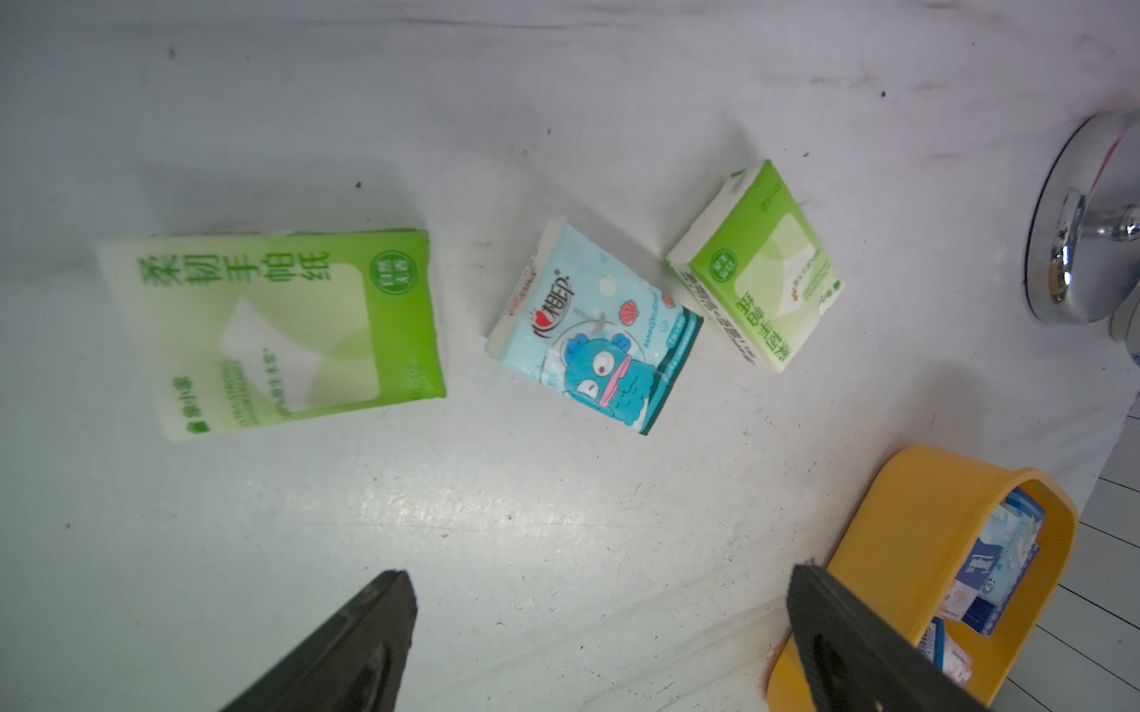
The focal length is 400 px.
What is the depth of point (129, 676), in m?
0.140
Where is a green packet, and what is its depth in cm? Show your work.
Location: (279, 327)
Edges: (261, 235), (283, 421)
Span in the image = √((283 − 261)² + (421 − 235)²) = 187 px
Physical span ≈ 4.8 cm
Distance from the camera = focal length × physical span ÷ span in the image = 400 × 4.8 ÷ 187 = 10.3 cm
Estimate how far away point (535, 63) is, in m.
0.141
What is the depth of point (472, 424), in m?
0.165
